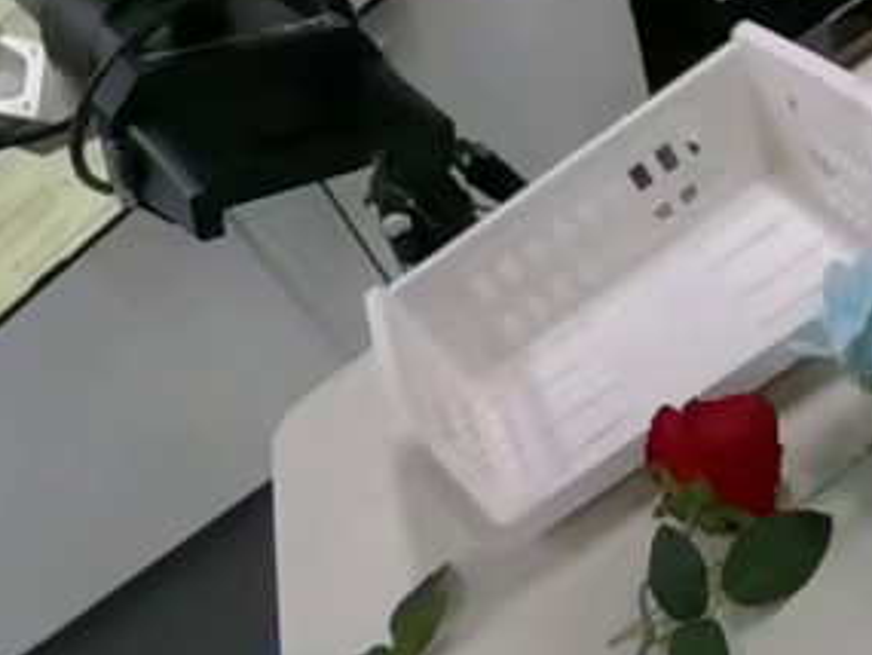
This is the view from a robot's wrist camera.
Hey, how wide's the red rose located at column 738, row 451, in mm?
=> ~55 mm
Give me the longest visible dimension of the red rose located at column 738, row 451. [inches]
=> ~3.1 in
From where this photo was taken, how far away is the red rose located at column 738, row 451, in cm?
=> ~66.8 cm
